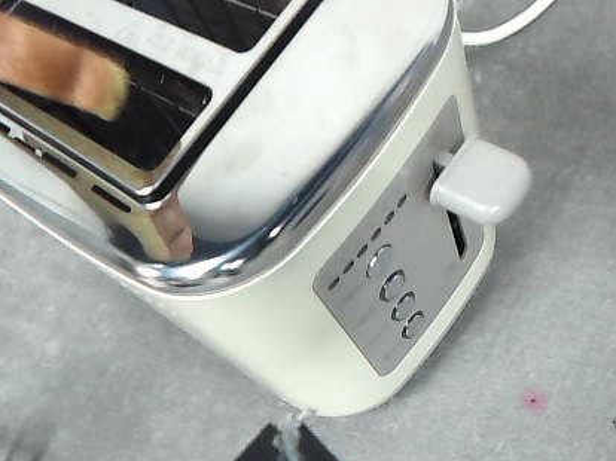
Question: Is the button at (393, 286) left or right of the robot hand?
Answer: Right!

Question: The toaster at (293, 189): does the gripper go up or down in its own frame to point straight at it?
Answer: The gripper should go up.

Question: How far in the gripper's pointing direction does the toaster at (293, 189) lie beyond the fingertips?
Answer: Around 8.7 cm to go.

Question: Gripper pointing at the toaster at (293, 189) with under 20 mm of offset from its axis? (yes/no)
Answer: No

